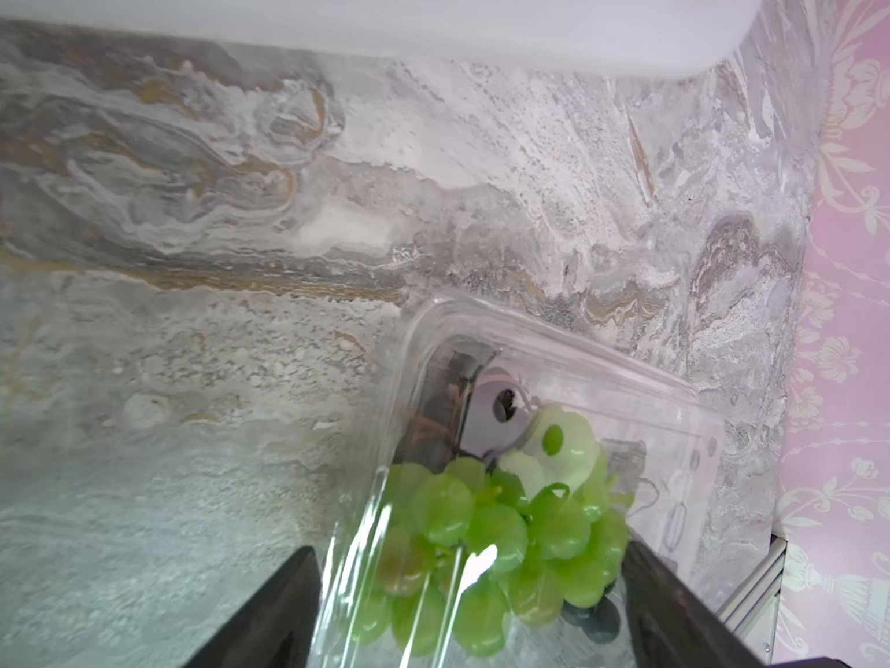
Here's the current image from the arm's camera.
distance from fingertips to the container seen at (551, 384) (m): 0.13
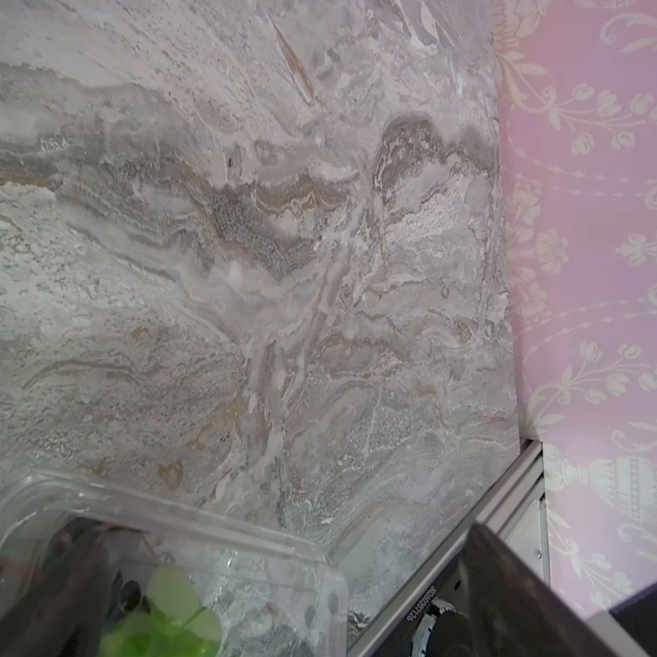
distance from fingertips to the container seen at (260, 574) (m): 0.22
